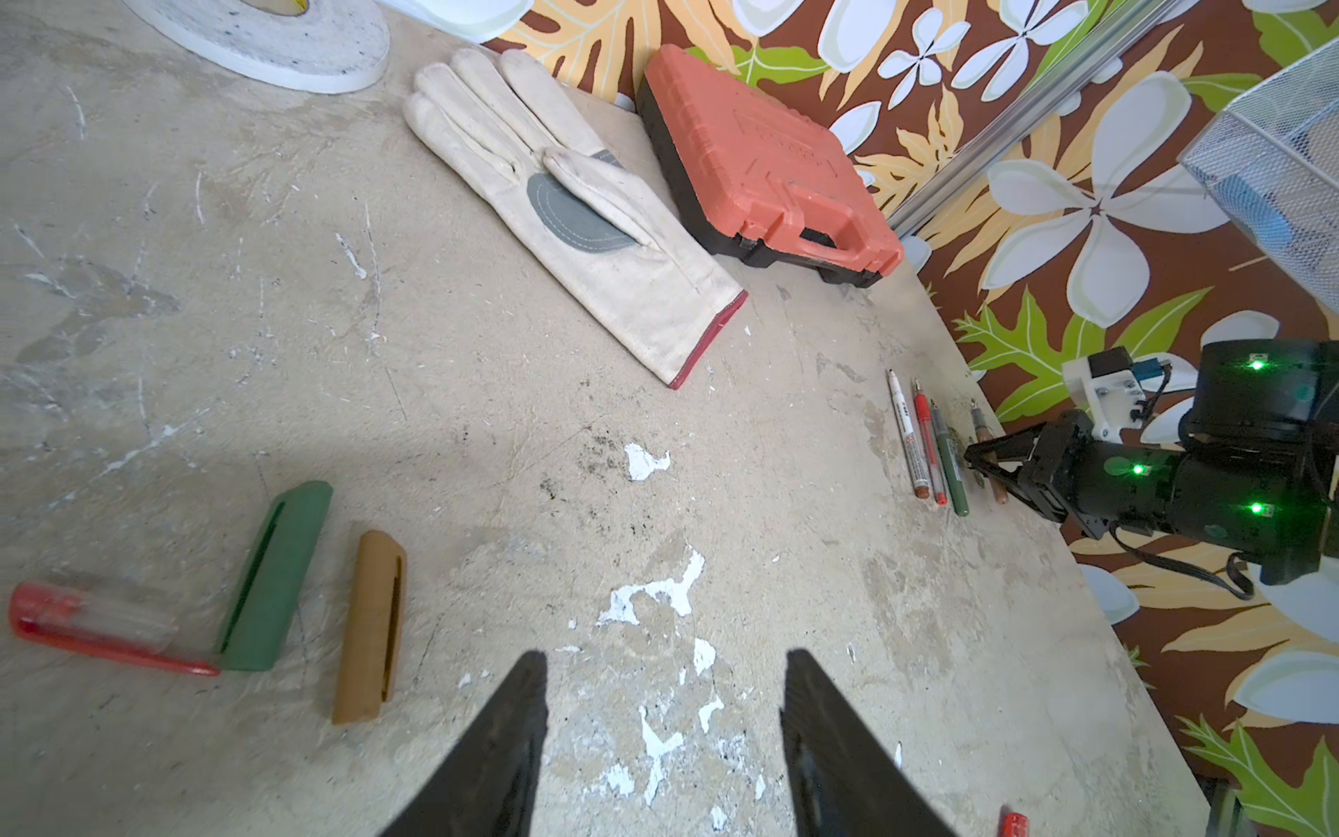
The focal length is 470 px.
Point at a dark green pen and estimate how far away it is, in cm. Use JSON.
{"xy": [936, 416], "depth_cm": 48.5}
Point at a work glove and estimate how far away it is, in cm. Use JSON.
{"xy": [504, 126], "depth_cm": 30.6}
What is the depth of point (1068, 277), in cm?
59.4
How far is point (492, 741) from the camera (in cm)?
7.0
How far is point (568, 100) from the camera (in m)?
0.349
